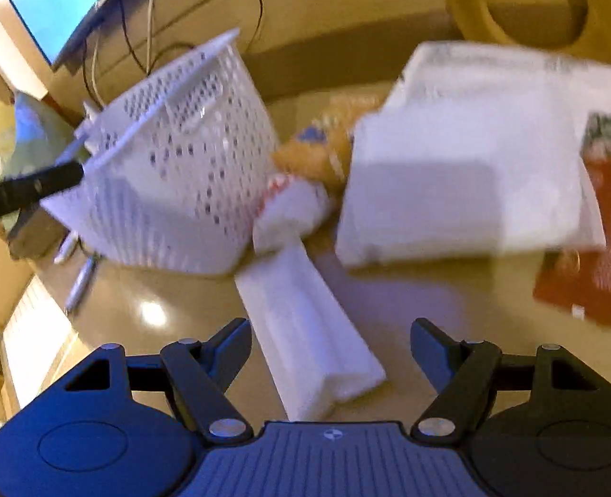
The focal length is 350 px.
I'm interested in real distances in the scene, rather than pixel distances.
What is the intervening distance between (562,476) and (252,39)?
1.875 ft

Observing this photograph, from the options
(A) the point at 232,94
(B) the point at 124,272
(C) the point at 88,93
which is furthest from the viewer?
(C) the point at 88,93

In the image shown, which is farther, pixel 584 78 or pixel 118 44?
pixel 118 44

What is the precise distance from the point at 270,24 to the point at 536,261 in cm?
45.2

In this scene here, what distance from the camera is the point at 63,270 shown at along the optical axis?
22.60 inches

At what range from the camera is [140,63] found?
620 millimetres

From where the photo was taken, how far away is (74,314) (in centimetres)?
44.7

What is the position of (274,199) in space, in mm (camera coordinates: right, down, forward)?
(-28, -43, 311)

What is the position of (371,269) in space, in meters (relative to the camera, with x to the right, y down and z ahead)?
(0.049, 0.015, 0.260)

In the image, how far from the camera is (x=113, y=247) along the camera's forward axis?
38.3 centimetres

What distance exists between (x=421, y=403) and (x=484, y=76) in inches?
10.45

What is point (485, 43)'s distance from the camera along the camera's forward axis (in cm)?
28.4

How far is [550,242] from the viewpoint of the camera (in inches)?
6.91

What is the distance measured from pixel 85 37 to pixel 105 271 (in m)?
0.593

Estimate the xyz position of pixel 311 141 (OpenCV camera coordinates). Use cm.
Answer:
(0.5, -10.3, 33.0)

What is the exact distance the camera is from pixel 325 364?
0.219 m

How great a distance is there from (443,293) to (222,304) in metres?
0.192

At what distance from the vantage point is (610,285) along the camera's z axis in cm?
14.8

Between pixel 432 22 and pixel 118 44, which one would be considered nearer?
pixel 432 22

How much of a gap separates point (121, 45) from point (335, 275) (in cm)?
71.6

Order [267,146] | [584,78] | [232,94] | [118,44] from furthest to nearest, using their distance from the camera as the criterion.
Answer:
1. [118,44]
2. [267,146]
3. [232,94]
4. [584,78]

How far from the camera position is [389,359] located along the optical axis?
209mm
